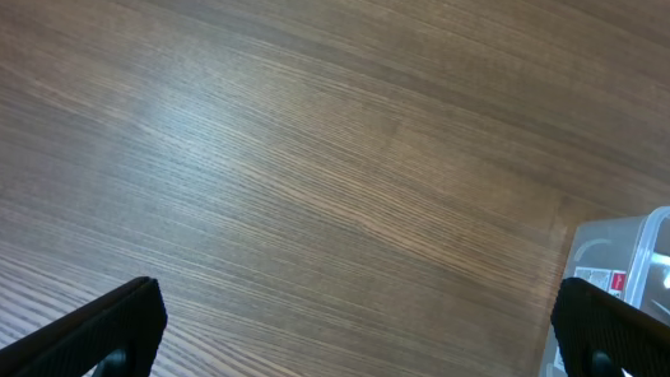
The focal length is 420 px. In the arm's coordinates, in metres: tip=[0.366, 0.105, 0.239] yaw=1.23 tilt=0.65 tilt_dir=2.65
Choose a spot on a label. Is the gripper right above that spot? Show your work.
Label: pixel (614, 277)
Going straight down, the gripper lands at: (327, 249)
Offset right in the image ≈ 0.200 m
Offset up in the image ≈ -0.016 m
Image right, in the arm's axes = (cos(yaw), sin(yaw)) = (cos(1.23), sin(1.23)) = (0.334, 0.942)
Image up, in the arm's axes = (-sin(yaw), cos(yaw)) = (-0.942, 0.334)
Move = offset right * image right + offset up * image up = 0.200 * (0.334, 0.942) + (-0.016) * (-0.942, 0.334) = (0.082, 0.183) m
New position = tip + move = (0.366, 0.105) + (0.082, 0.183) = (0.448, 0.288) m
Distance to move = sqrt(0.082^2 + 0.183^2) = 0.201 m
Lined up (within 0.02 m)? 0.201 >= 0.02, so no
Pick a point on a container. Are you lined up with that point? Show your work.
Container: pixel (629, 251)
Going straight down, the gripper lands at: (327, 249)
Offset right in the image ≈ 0.204 m
Offset up in the image ≈ 0.002 m
Image right, in the arm's axes = (cos(yaw), sin(yaw)) = (cos(1.23), sin(1.23)) = (0.334, 0.942)
Image up, in the arm's axes = (-sin(yaw), cos(yaw)) = (-0.942, 0.334)
Move = offset right * image right + offset up * image up = 0.204 * (0.334, 0.942) + 0.002 * (-0.942, 0.334) = (0.066, 0.193) m
New position = tip + move = (0.366, 0.105) + (0.066, 0.193) = (0.432, 0.298) m
Distance to move = sqrt(0.066^2 + 0.193^2) = 0.204 m
Lined up (within 0.02 m)? 0.204 >= 0.02, so no
